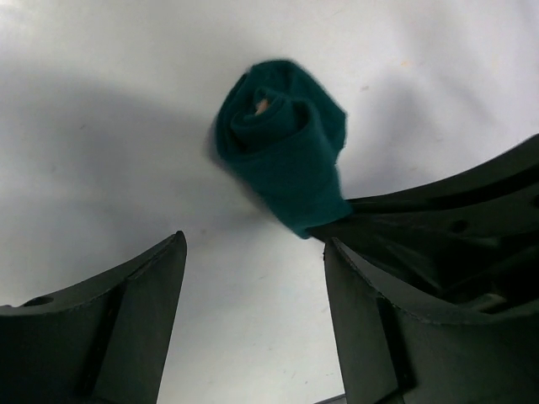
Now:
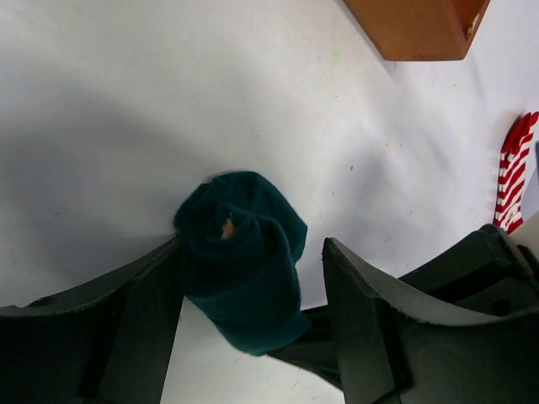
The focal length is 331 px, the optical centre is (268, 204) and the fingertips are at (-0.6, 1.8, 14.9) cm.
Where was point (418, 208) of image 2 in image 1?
[456, 141]
